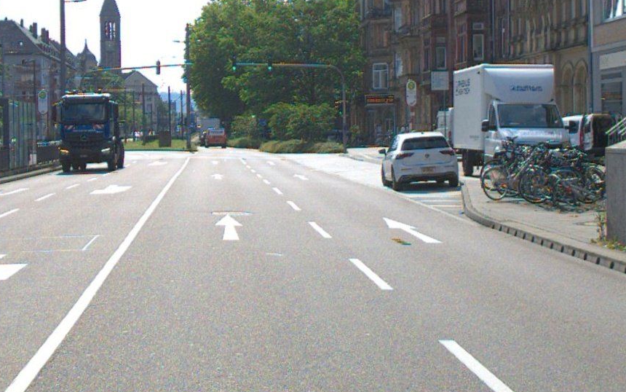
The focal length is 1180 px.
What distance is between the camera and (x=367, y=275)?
1354cm

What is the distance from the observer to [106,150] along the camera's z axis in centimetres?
5295

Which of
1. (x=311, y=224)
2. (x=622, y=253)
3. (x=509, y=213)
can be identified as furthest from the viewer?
(x=509, y=213)

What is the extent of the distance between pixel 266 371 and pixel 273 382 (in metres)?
0.25

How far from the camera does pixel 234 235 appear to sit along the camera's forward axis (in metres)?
18.5

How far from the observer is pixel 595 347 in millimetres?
9161

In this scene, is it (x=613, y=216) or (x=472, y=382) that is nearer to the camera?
(x=472, y=382)

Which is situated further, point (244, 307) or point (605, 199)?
point (605, 199)

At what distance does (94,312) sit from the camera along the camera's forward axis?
10477 millimetres

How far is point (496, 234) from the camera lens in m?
19.5

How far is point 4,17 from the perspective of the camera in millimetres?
44324

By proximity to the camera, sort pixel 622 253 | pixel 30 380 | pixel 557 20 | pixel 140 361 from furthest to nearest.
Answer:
pixel 557 20, pixel 622 253, pixel 140 361, pixel 30 380

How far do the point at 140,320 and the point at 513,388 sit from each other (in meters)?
3.66

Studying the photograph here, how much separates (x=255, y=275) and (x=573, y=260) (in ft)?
15.1

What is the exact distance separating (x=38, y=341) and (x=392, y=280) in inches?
202

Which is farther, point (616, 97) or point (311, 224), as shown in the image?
point (616, 97)

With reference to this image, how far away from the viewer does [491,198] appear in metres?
26.3

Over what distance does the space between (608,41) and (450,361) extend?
43062mm

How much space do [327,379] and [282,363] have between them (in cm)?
58

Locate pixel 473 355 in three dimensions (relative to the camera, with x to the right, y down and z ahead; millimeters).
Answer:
(1174, 1112, 8811)

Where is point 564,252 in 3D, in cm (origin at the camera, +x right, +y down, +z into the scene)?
(346, 73, 1654)

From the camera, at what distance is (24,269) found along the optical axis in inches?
552

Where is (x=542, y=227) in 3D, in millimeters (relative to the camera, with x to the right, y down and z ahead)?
(3672, 472, 19171)
